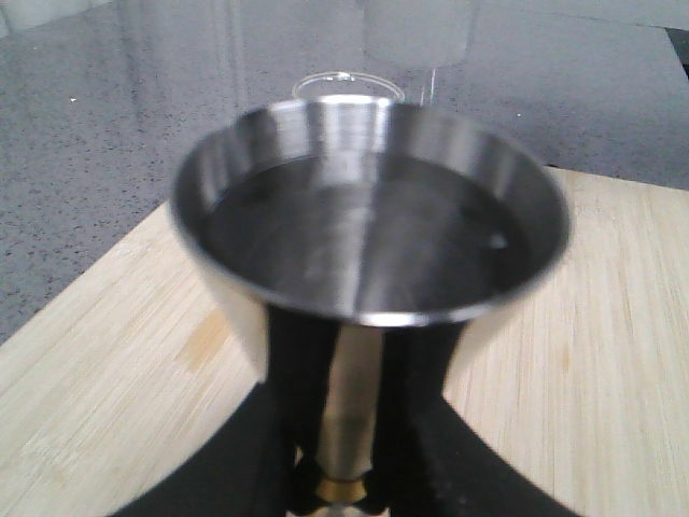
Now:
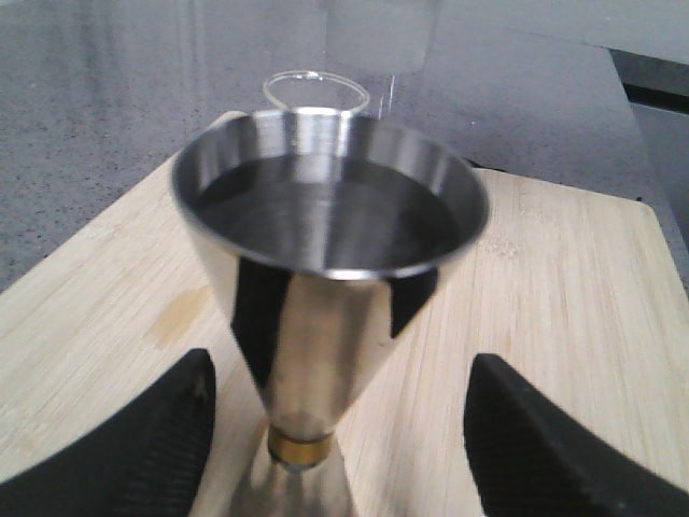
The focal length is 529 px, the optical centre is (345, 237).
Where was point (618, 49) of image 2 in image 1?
[676, 28]
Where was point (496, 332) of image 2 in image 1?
[552, 347]
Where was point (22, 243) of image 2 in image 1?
[59, 260]
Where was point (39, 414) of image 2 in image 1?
[70, 442]
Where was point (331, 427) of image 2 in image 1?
moved
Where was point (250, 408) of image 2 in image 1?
hidden
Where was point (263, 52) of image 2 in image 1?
[298, 53]
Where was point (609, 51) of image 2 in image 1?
[666, 30]
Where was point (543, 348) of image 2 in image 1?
[605, 364]
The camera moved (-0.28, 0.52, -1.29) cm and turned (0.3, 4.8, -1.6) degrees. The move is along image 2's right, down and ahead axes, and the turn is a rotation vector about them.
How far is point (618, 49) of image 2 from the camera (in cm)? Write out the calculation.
In image 1: (676, 28)
Lens distortion: small
Without the rotation = (676, 28) rotated by (-0.3, -4.8, 1.6) degrees = (622, 49)
Shift in x = 622 - 618 = 4 px, too small to triangulate
Depth by eye ≈ 70.5 cm
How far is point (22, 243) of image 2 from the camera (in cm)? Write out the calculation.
In image 1: (59, 260)
Lens distortion: small
Without the rotation = (59, 260) rotated by (-0.3, -4.8, 1.6) degrees = (-2, 255)
Shift in x = -2 - 22 = -24 px
Pixels from centre = -2 - 345 = -347 px
Depth = (focal length × move right - pixels from centre × move ahead) / shift = (529 × (-0.28) - (-347) × (-1.29)) / (-24) = (-148.12 - 447.63) / (-24) = -595.75 / (-24) = 24.8 cm
